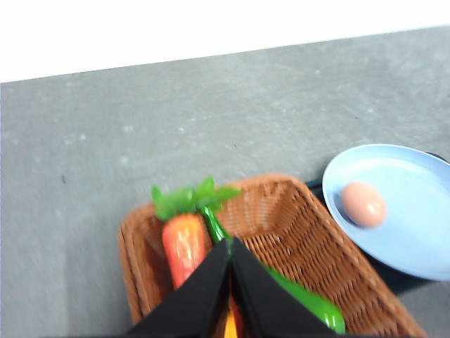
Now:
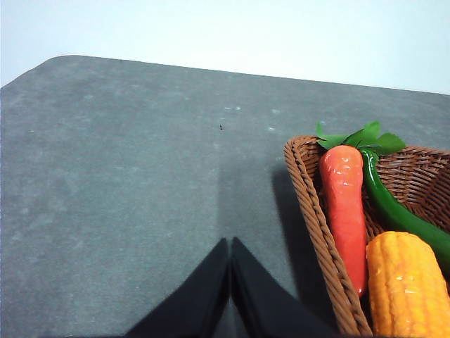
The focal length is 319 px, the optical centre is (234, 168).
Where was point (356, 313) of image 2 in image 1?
out of view
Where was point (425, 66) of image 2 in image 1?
[276, 22]
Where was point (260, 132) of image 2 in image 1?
[111, 171]
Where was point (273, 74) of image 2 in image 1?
[122, 64]
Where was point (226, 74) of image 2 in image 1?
[63, 80]
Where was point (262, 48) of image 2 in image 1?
[97, 40]
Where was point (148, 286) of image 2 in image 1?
out of view
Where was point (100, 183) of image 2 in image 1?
out of view
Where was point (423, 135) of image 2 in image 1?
[279, 116]
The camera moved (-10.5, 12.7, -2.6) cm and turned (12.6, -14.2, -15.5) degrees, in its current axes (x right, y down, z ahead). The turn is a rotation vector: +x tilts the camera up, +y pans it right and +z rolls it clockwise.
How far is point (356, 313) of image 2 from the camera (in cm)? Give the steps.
In image 1: out of view, so can't triangulate
Depth by eye ≈ 17.4 cm
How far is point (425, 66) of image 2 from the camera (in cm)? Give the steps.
In image 1: (276, 22)
Lens distortion: small
Without the rotation = (276, 22) rotated by (-12.6, 14.2, 15.5) degrees = (384, 119)
Shift in y = 119 - 66 = 53 px
Pixels from centre = 119 - 168 = -49 px
Depth = (focal length * move down - pixels from centre * move ahead) / shift = (319 * 12.7 - (-49) * (-2.6)) / 53 = (4051.3 - 127.4) / 53 = 3923.9 / 53 = 74.0 cm
